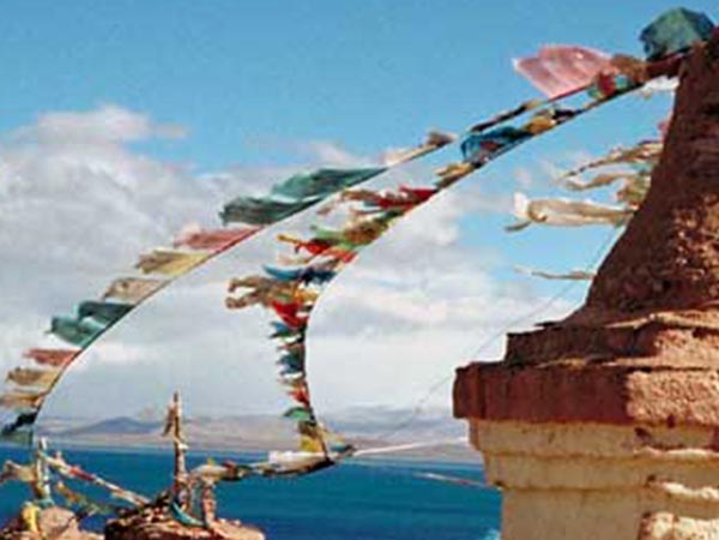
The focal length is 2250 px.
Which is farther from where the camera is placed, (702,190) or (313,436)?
(313,436)

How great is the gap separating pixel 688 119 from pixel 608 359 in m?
1.11

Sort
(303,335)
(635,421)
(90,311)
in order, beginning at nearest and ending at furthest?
(635,421) < (90,311) < (303,335)

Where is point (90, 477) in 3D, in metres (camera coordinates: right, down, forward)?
(-2.35, 1.82, 20.25)

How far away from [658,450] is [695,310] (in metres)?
0.63

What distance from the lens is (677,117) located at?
25.4 feet

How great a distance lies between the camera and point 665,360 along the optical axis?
6758mm

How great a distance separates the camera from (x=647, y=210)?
25.1 feet

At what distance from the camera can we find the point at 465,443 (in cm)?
813

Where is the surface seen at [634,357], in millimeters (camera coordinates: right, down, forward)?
(846, 269, 6902)

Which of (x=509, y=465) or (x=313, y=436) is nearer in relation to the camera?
(x=509, y=465)

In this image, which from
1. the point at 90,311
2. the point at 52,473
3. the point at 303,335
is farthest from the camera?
the point at 52,473

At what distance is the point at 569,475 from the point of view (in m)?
7.02

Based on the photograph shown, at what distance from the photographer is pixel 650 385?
21.6ft

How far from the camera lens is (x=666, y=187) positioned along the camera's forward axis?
7593 mm

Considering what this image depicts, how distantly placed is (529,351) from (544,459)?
50 cm

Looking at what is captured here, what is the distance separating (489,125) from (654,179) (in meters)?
0.62

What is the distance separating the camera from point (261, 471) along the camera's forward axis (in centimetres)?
925

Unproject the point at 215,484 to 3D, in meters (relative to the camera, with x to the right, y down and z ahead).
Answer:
(-0.70, 1.05, 11.22)

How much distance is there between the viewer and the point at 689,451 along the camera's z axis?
668 cm

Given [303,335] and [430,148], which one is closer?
[430,148]

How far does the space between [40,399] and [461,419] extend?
6.21 feet

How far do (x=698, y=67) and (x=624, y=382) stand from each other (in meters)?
1.48
